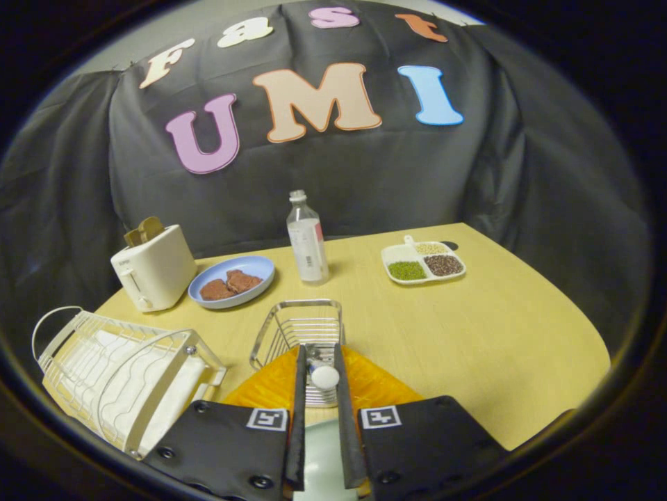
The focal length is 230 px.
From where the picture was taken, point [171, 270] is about forty-four centimetres away.
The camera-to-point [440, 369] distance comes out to twenty-three centimetres.
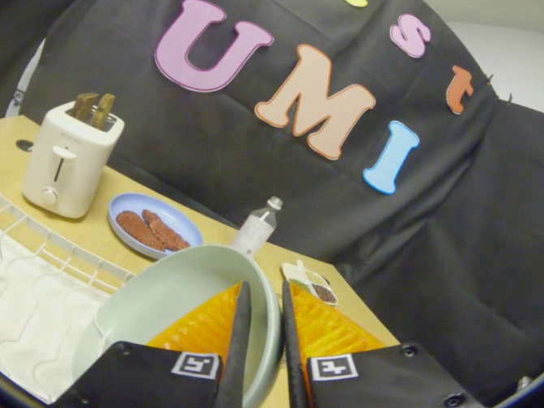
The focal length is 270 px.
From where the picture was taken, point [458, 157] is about one hundred three centimetres away.
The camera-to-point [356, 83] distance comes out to eighty-two centimetres.
